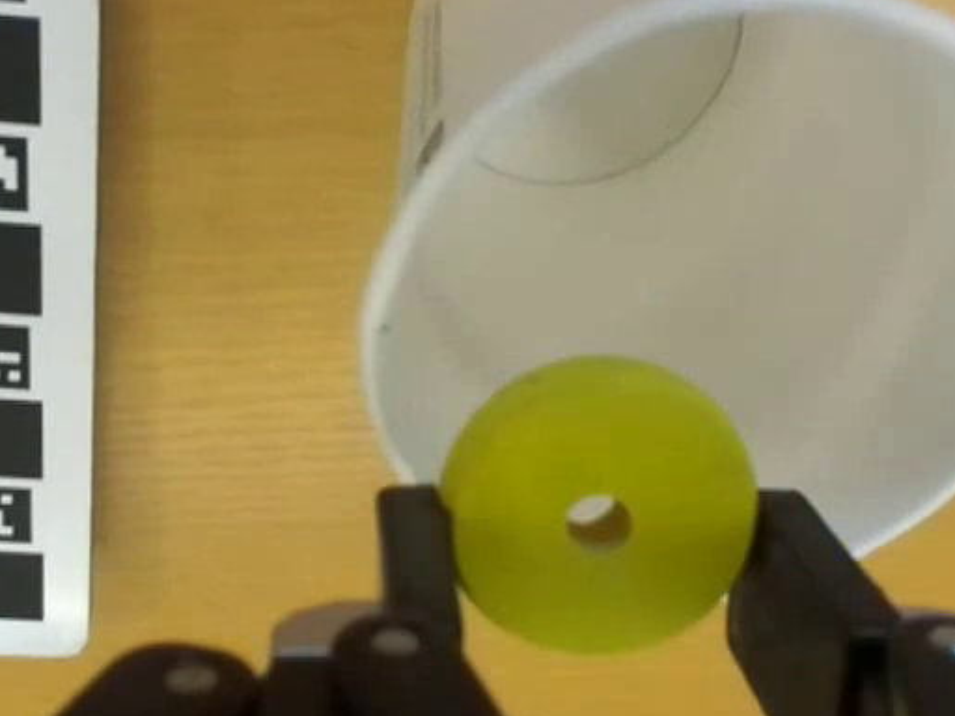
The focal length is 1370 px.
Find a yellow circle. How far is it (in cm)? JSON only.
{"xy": [594, 472], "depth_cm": 15.5}
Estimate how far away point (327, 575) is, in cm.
33.6
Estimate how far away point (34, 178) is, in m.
0.26
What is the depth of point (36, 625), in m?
0.32
